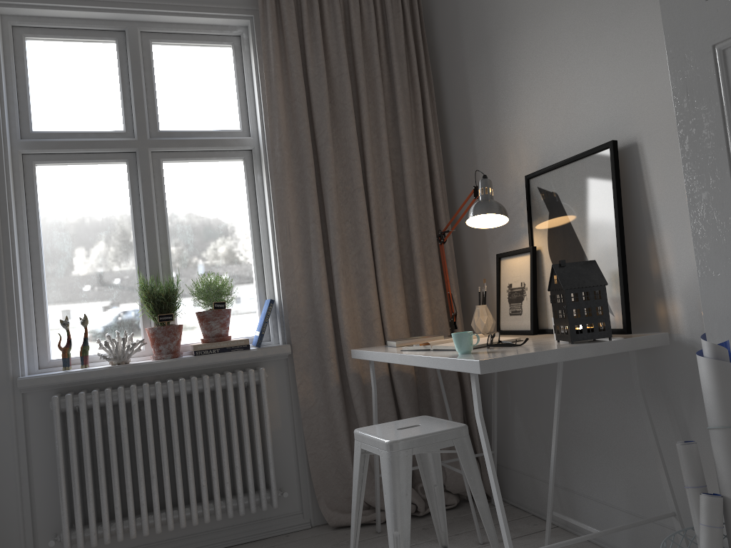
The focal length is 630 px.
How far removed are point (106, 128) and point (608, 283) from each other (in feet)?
7.23

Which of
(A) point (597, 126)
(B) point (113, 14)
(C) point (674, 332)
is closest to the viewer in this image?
(C) point (674, 332)

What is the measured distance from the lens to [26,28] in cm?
273

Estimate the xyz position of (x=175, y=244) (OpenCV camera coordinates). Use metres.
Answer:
(-0.86, -0.12, 2.88)

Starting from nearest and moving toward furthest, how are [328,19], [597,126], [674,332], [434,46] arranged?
[674,332] < [597,126] < [328,19] < [434,46]

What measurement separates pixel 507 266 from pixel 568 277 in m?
0.70

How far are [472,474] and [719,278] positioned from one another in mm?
953

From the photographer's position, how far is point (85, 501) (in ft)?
8.40

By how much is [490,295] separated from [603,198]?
91cm

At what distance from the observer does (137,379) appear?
2665 mm

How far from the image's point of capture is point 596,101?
7.01 ft

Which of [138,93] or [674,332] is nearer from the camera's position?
[674,332]

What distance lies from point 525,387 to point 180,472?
147cm

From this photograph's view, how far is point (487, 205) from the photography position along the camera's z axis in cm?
239

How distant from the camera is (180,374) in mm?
2725

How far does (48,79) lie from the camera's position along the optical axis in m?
2.77

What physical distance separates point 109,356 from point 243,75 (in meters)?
1.44

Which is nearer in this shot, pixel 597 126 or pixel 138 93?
pixel 597 126

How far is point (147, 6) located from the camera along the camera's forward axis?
2799 millimetres

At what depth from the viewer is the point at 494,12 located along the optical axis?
8.75ft

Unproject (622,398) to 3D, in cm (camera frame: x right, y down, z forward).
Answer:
(87, 43, 214)

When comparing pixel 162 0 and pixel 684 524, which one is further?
pixel 162 0

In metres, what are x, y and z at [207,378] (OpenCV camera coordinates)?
(-0.66, 0.44, 2.63)
